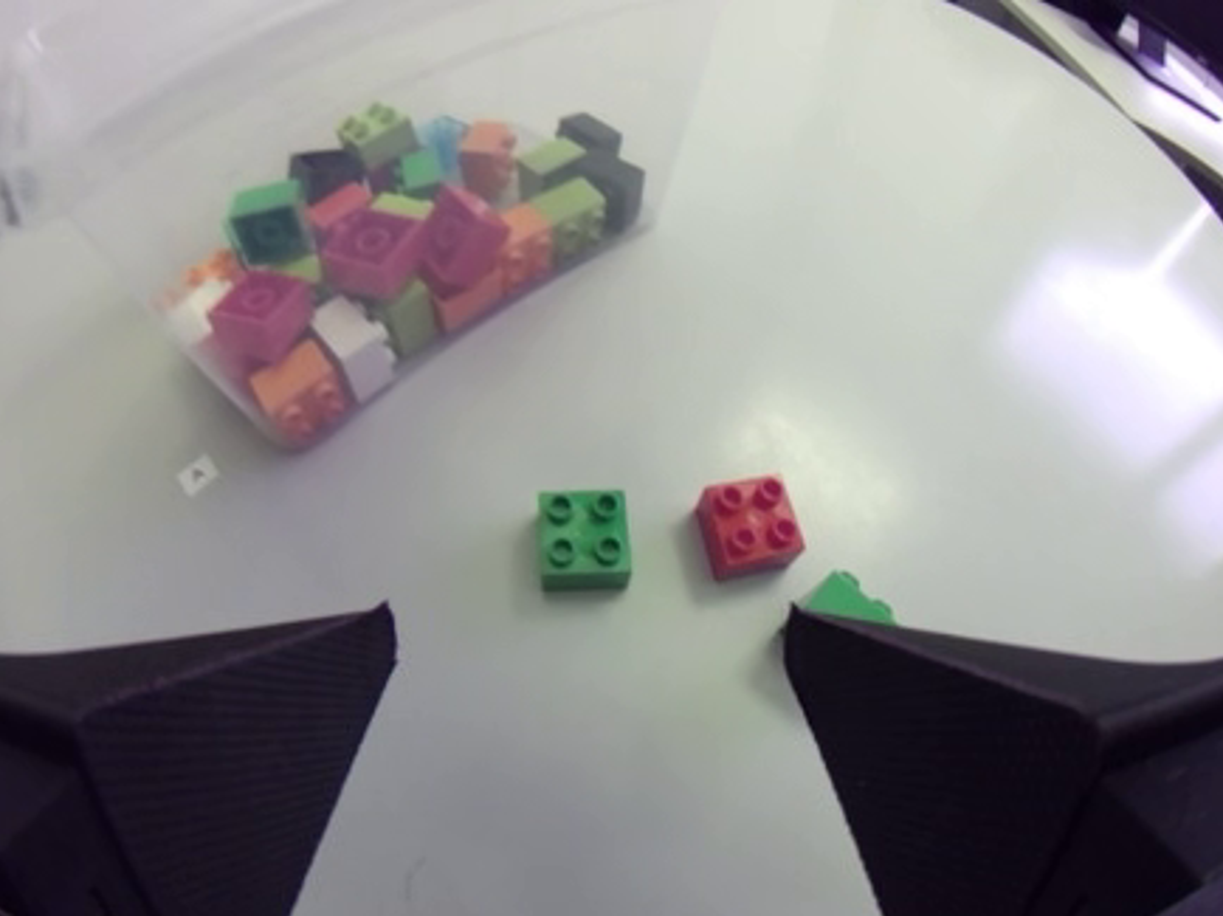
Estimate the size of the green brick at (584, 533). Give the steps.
Physical size ≈ 3.4 cm
Opposite edges: (584, 491), (584, 587)
Apparent size = 587 − 491 = 96 px
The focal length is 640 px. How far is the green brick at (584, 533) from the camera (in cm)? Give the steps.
Depth = focal length × physical size / apparent size = 640 × 3.4 / 96 = 22.7 cm
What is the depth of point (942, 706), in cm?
6.2
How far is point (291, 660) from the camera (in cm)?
7.1
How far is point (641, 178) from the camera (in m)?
0.284
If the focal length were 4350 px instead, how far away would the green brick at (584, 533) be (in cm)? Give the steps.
Depth = focal length × physical size / apparent size = 4350 × 3.4 / 96 = 154.1 cm
